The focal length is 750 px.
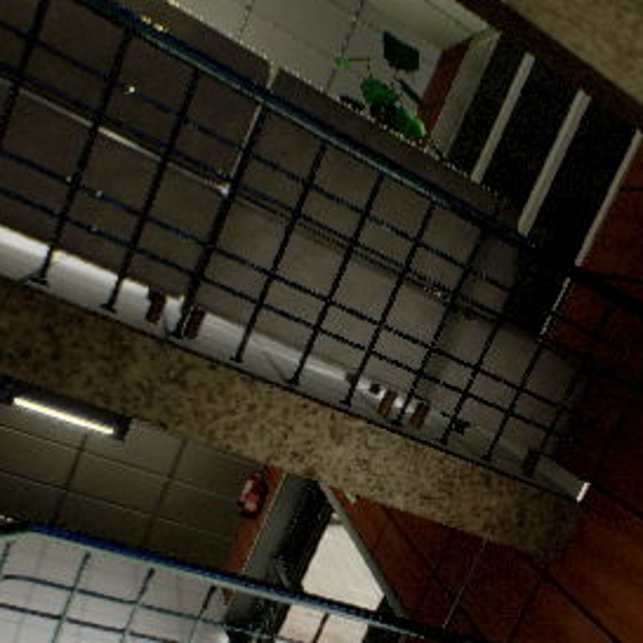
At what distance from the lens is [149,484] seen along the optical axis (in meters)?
9.09

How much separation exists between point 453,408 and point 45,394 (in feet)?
20.8

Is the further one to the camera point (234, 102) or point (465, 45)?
point (465, 45)

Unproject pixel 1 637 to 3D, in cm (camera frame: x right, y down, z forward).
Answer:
(-276, 280, 668)

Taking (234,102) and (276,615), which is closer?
(234,102)

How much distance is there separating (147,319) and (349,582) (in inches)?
416

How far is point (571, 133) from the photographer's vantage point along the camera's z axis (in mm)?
5544

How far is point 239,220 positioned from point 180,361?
658 mm

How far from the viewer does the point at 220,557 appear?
9.36 metres

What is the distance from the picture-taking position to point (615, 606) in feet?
9.42

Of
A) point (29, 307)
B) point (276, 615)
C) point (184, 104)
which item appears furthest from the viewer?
point (276, 615)

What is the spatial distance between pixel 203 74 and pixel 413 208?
94 centimetres

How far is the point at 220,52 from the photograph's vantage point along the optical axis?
10.3 feet

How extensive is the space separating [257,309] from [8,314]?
884mm

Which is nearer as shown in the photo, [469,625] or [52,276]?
[52,276]

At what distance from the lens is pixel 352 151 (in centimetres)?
316

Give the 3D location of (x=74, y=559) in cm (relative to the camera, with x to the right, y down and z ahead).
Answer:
(-273, 273, 863)

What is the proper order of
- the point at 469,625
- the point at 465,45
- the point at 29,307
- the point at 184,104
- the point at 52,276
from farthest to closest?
the point at 465,45 > the point at 469,625 > the point at 52,276 > the point at 184,104 > the point at 29,307

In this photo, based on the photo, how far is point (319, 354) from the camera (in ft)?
10.9

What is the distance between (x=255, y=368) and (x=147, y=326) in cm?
44

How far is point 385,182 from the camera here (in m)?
3.32

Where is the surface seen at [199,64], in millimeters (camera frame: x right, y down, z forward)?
(-398, -864, 3023)

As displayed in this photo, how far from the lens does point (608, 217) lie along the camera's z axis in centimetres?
428
